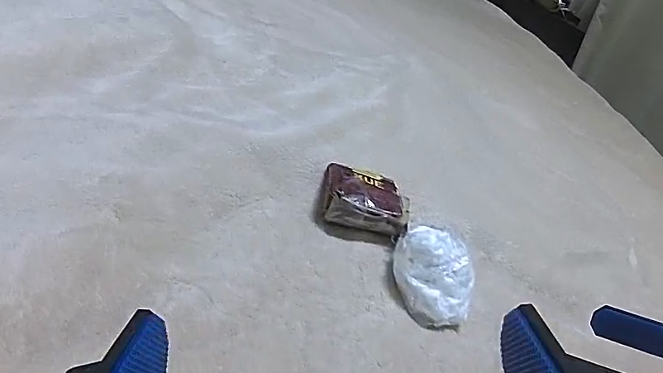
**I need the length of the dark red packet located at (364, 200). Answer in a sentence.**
It's 6.0 cm long.

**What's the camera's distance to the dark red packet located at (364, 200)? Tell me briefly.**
Roughly 32.2 cm.

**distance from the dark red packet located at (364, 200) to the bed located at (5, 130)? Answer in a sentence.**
My estimate is 23.4 cm.

